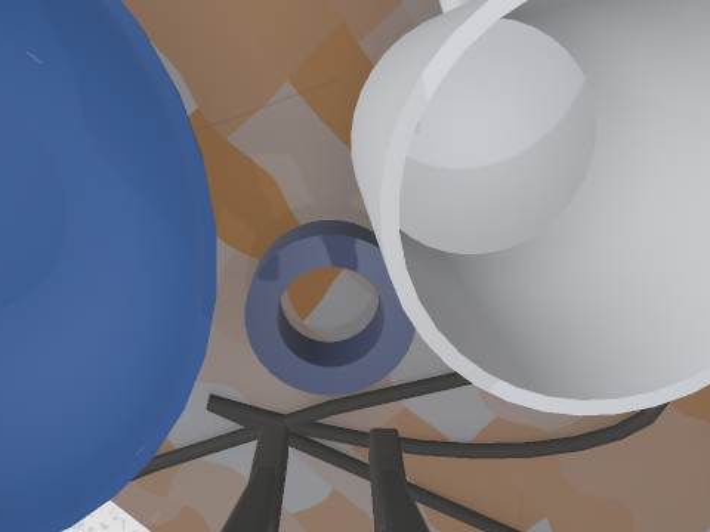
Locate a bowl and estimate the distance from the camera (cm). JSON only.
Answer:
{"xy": [17, 262], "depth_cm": 19.5}

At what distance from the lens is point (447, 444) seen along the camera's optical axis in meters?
0.222

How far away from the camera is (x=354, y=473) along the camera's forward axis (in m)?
0.222

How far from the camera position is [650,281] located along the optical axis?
0.471ft

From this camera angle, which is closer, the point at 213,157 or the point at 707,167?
the point at 707,167

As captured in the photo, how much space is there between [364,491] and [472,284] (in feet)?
0.328

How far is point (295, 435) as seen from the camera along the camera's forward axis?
0.218 meters

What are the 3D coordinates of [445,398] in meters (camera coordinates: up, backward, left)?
(-0.045, -0.221, -0.031)

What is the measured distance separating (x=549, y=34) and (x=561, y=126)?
1.03 inches

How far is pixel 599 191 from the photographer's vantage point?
0.608 ft

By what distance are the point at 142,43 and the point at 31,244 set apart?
0.093 m

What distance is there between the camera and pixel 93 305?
0.196 metres

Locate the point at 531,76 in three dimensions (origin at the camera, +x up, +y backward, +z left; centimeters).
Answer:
(5.5, -18.7, -5.1)

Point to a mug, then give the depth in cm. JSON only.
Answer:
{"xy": [587, 192], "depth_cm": 19.2}

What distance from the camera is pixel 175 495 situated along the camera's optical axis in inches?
8.93

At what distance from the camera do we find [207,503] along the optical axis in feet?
0.750

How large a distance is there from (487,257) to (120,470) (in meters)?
0.120
